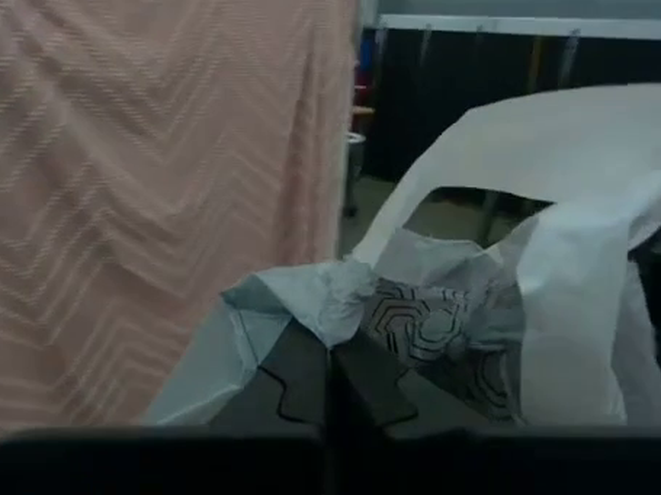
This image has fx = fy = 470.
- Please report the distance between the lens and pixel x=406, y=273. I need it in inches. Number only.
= 4.5
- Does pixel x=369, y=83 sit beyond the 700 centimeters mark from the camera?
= no
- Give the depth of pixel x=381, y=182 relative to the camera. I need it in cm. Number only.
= 564.1
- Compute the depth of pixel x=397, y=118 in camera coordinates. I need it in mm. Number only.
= 5491
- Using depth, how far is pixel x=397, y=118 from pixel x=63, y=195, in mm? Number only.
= 5017
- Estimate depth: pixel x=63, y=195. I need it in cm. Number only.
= 83.3
